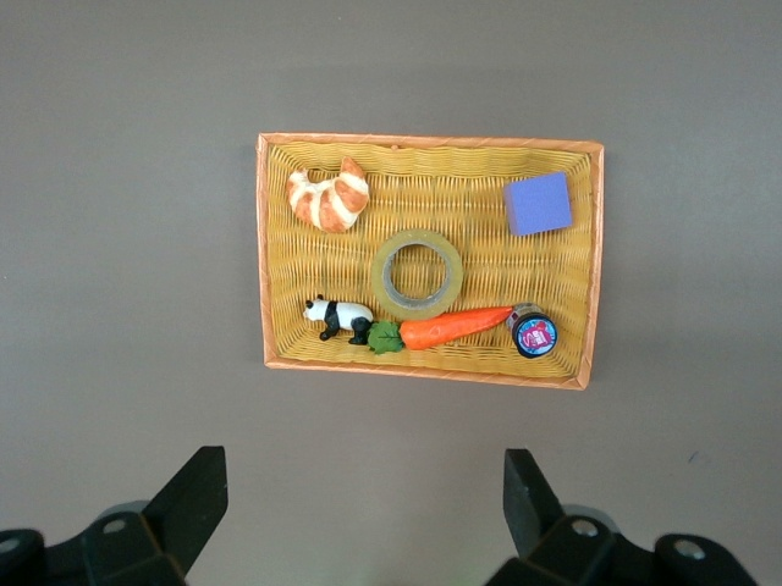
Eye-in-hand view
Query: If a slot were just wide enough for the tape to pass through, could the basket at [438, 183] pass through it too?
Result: no
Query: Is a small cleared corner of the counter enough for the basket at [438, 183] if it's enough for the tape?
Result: no
